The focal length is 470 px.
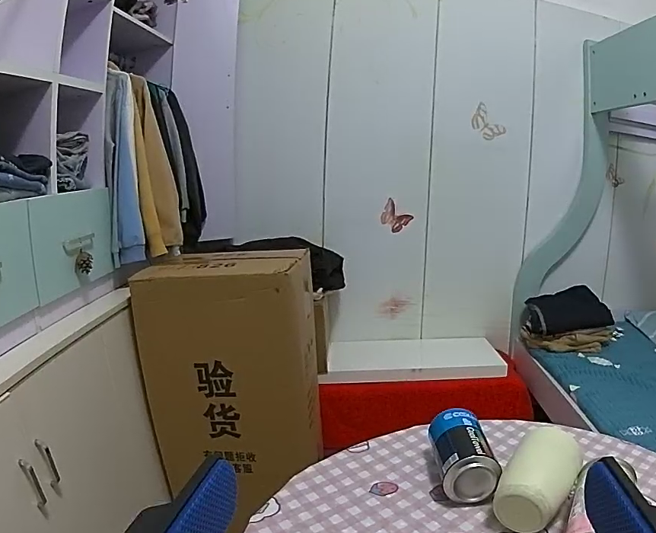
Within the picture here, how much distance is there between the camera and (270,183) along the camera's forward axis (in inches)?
69.60

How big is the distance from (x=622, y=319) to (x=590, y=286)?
0.250 meters

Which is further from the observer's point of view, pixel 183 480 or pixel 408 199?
pixel 408 199

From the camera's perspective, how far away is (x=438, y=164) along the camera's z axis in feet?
5.645

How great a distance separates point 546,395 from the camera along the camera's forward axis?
4.636 ft

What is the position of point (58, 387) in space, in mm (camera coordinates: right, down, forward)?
(-558, 219, 816)

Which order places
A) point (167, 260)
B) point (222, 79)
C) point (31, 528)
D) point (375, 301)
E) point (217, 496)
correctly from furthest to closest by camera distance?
point (375, 301)
point (222, 79)
point (167, 260)
point (31, 528)
point (217, 496)

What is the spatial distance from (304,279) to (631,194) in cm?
142.6

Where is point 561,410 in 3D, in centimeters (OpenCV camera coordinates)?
(72.0, 44.1, 127.4)

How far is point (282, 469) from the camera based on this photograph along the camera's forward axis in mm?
1188

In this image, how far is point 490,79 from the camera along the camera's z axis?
1.642 meters

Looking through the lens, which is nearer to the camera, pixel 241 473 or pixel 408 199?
pixel 241 473

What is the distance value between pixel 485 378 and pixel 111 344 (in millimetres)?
1186

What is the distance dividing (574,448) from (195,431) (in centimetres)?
102.7

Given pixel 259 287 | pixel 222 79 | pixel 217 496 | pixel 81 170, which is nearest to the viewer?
pixel 217 496

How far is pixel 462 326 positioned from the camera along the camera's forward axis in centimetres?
183.2

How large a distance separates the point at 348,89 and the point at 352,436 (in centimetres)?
125.7

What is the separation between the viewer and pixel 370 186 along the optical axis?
5.745ft

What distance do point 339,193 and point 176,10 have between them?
100.3 cm

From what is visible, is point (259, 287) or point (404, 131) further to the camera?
point (404, 131)

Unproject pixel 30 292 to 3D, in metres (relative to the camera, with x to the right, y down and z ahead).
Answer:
(-0.658, 0.029, 0.873)

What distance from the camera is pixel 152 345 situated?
1141 mm

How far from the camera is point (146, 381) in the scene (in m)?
1.168
